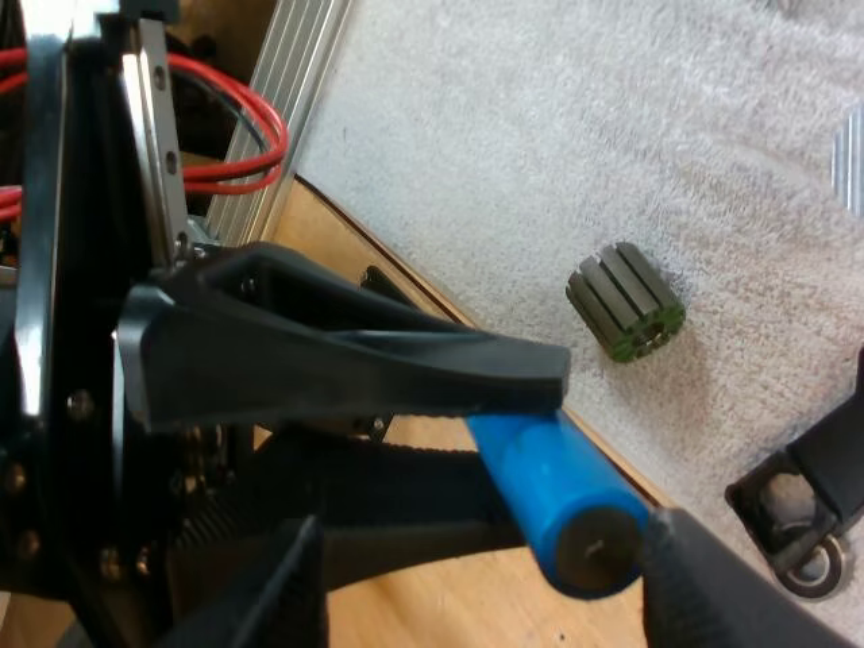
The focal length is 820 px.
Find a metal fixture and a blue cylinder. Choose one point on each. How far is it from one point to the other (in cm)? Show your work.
Metal fixture: pixel (625, 303), depth ≈ 36.3 cm
Blue cylinder: pixel (581, 516), depth ≈ 11.8 cm
Offset across the image ≈ 7.3 cm
Depth offset = 36.3 - 11.8 = 24.5 cm
Straight-line distance = √(offset across the image² + depth offset²) = √(7.3² + 24.5²) = 25.6 cm
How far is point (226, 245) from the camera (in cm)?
69.5
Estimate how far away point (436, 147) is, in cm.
51.9
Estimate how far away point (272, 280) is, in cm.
17.4
